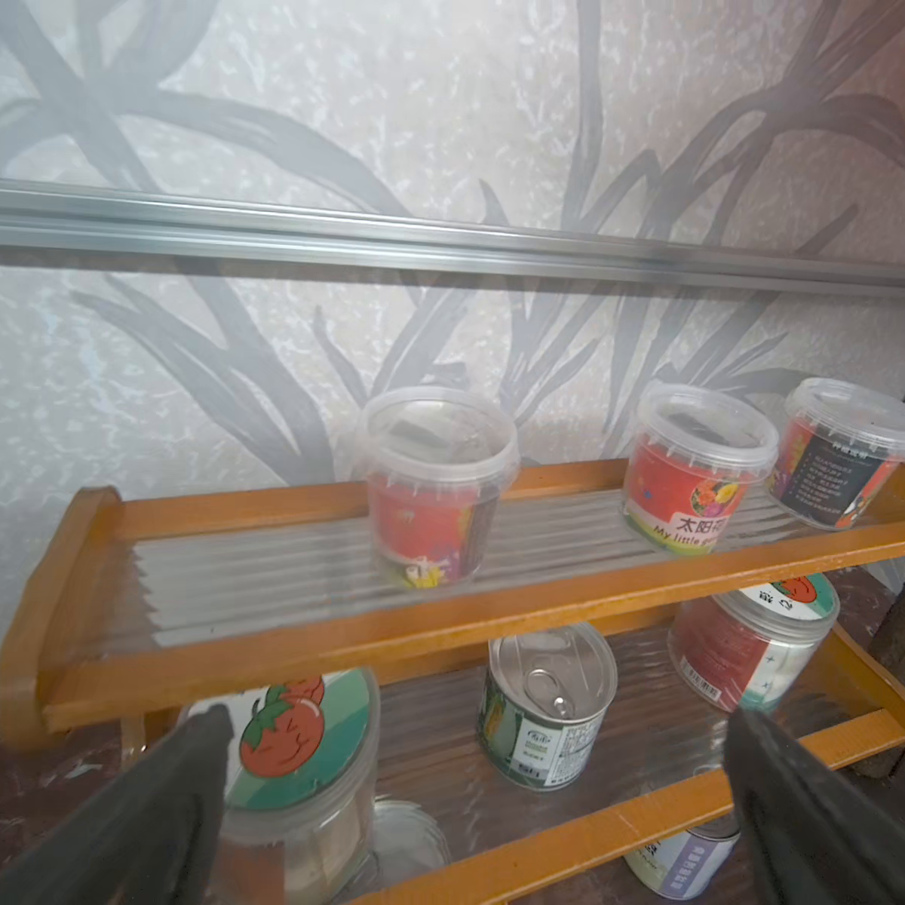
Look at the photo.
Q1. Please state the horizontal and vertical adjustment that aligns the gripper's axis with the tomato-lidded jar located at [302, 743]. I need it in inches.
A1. It's 2.8 inches to the left and 4.3 inches down in the gripper's frame.

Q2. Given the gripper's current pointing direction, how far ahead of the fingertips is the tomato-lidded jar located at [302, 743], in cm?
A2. 7.5 centimetres.

